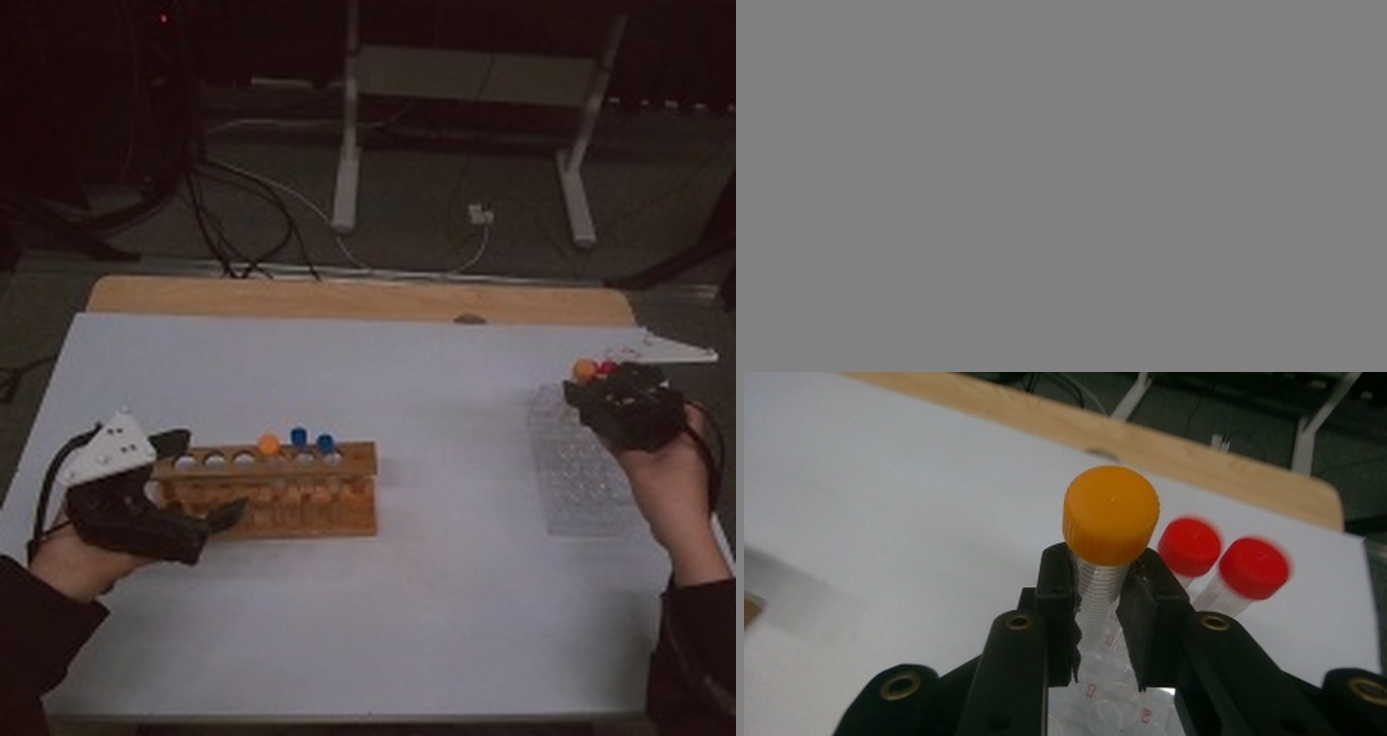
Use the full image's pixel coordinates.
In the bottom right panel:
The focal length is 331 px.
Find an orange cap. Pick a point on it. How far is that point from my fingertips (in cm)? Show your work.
Where the fingertips would meet: at (1091, 573), depth ≈ 11.2 cm
Orange cap: at (1111, 516), depth ≈ 5.5 cm
Ahead = object depth - fingertip depth = 5.5 - 11.2 = -5.7 cm
Right of the fingertips ≈ -0.1 cm
Down from the fingertips ≈ -1.3 cm
Total distance = sqrt(ahead^2 + right^2 + down^2) = sqrt((-5.7)^2 + (-0.1)^2 + (-1.3)^2) = 5.8 cm
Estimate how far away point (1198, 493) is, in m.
0.307
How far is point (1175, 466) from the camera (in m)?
0.358
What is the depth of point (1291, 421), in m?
1.455
